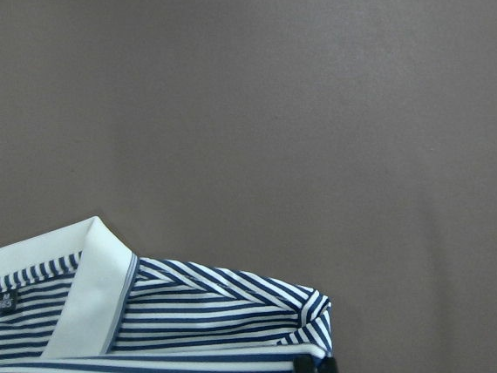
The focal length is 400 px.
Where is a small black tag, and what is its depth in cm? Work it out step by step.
Position in the image: (9, 298)
Edge pixels: (8, 290), (8, 312)
Apparent size = 312 − 290 = 22 px
Actual size ≈ 1.4 cm
Distance = focal length × actual size / apparent size = 400 × 1.4 / 22 = 25.5 cm
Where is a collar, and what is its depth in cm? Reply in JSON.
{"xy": [91, 312], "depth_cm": 26.1}
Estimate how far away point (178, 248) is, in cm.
27.3
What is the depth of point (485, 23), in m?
0.280
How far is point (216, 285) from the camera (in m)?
0.259
